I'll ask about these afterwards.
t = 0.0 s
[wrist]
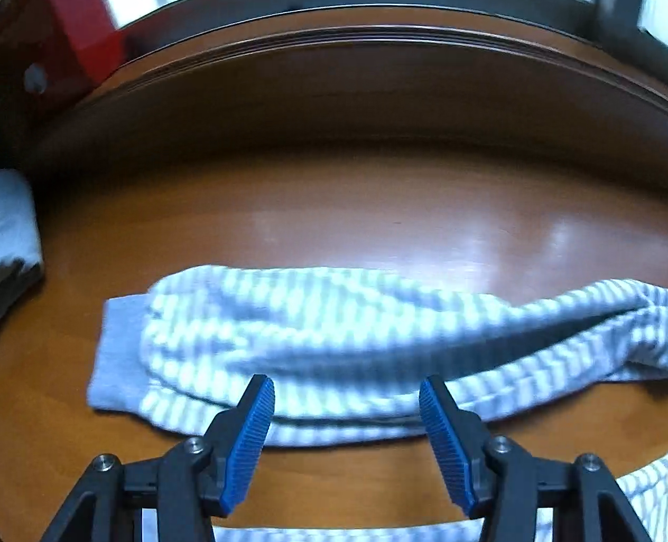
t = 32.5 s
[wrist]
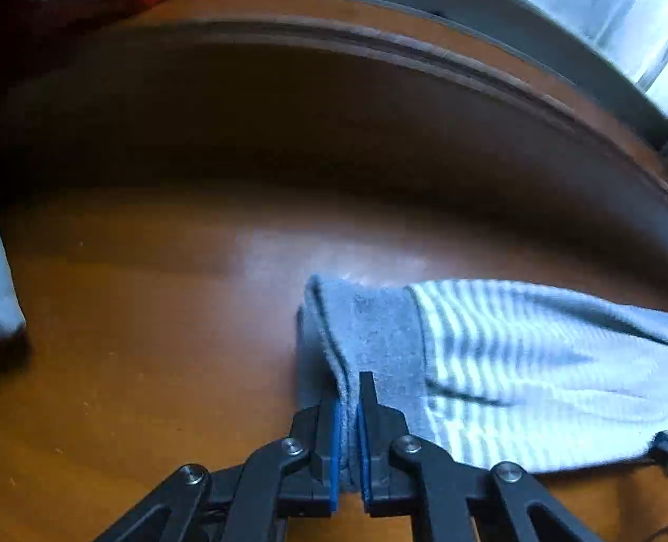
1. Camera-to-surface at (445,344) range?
181 millimetres
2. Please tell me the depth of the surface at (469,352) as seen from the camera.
184 millimetres
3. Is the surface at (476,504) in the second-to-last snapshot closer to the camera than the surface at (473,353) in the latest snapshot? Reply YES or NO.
YES
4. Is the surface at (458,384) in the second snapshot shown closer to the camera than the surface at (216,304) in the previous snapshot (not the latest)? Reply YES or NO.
YES
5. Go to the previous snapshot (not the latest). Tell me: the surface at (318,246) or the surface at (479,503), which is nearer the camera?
The surface at (479,503)
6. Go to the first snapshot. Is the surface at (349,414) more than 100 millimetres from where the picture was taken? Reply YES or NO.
YES
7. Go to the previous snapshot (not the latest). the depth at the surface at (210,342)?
203 millimetres
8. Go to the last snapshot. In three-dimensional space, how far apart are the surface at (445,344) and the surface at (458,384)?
27 millimetres
